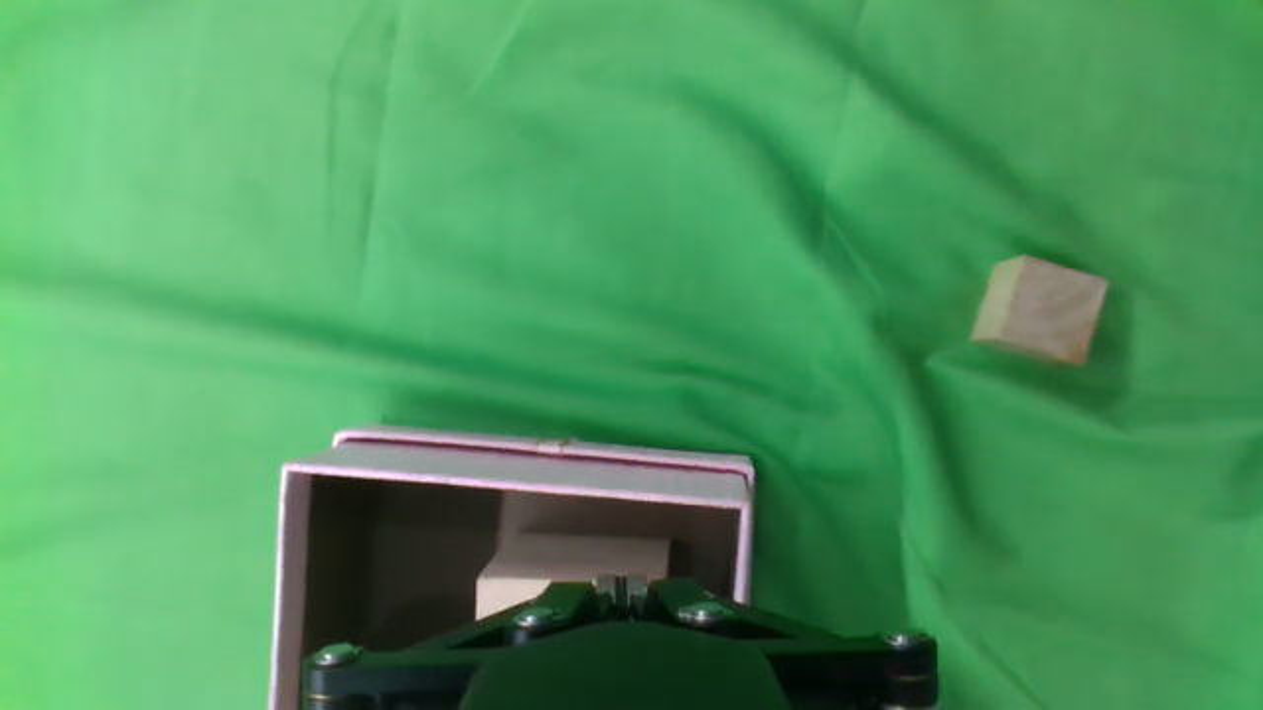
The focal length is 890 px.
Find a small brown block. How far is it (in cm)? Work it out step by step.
Position in the image: (1046, 298)
Opposite edges: (1026, 356), (1053, 265)
Apparent size = sqrt((1053 - 1026)**2 + (356 - 265)**2) = 95 px
True size ~ 3.3 cm
Depth = focal length * true size / apparent size = 890 * 3.3 / 95 = 30.9 cm
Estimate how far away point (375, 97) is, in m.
0.354
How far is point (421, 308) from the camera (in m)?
0.353
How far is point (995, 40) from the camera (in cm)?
34.0
